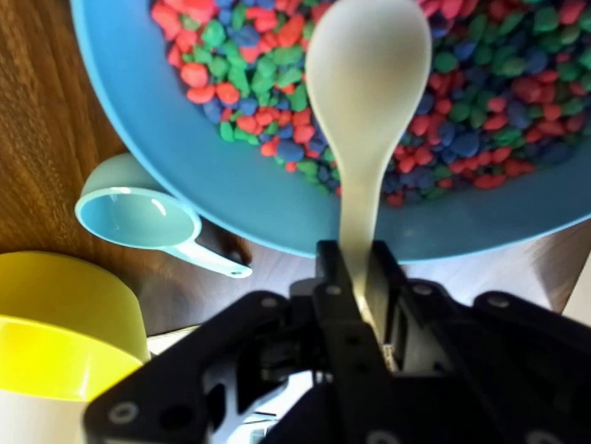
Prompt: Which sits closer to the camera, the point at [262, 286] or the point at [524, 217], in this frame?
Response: It looks like the point at [524, 217] is nearer.

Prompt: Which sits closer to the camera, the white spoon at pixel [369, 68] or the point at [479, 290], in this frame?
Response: It looks like the white spoon at pixel [369, 68] is nearer.

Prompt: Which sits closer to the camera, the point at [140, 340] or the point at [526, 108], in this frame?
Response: It looks like the point at [526, 108] is nearer.

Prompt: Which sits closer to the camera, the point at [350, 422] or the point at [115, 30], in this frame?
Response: It looks like the point at [350, 422] is nearer.

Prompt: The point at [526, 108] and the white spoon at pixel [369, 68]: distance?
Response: I get 57 mm.

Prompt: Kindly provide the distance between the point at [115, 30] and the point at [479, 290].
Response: Approximately 310 mm.

